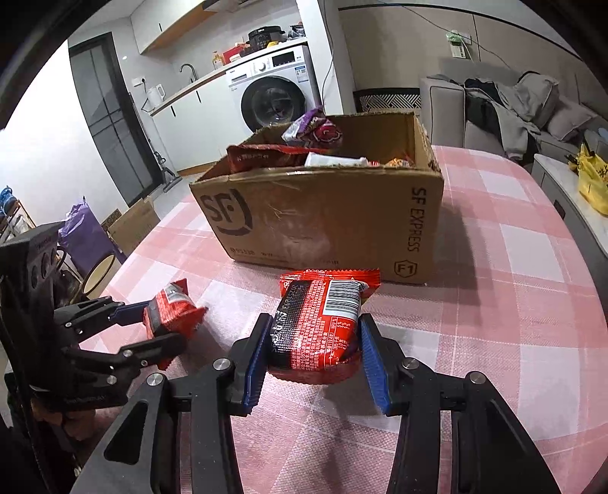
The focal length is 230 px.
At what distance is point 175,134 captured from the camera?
2195mm

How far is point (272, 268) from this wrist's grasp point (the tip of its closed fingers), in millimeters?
134

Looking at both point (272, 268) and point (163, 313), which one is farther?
point (272, 268)

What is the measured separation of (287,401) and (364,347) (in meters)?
0.10

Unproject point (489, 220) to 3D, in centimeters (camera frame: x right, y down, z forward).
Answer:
(22.6, -5.3, 23.6)

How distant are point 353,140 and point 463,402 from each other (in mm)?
297

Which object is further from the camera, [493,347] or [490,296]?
[490,296]

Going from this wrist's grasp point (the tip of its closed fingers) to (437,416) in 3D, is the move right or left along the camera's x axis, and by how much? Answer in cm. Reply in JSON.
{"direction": "right", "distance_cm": 3.3}

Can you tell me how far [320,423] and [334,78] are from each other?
205.3cm

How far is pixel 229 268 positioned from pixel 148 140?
10.549ft

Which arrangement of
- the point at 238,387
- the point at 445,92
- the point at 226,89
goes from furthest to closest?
1. the point at 226,89
2. the point at 445,92
3. the point at 238,387

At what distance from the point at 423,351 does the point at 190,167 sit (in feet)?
10.51

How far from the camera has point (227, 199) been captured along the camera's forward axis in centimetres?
19.1

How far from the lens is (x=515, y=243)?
0.660 feet

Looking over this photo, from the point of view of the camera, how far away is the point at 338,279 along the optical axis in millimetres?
126

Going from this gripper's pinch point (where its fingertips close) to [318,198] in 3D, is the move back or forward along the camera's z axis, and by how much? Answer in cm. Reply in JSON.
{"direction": "forward", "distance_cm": 3.3}

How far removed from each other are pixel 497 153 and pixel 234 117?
2.26 m

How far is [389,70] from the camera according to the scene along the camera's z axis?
1743 millimetres

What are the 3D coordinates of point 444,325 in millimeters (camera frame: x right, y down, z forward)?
(106, 52, 166)

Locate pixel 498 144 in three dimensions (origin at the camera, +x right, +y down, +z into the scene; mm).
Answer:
(1086, -696, 923)

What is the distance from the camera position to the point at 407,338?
16.7 cm

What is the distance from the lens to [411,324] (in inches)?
6.88

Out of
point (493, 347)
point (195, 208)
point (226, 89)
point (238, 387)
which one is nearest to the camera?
point (238, 387)

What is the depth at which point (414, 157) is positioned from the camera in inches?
9.57

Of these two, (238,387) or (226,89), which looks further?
(226,89)

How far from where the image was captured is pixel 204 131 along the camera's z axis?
209.4 cm

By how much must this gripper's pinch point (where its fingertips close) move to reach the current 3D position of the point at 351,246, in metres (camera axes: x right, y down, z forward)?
(0.028, -0.050, 0.058)
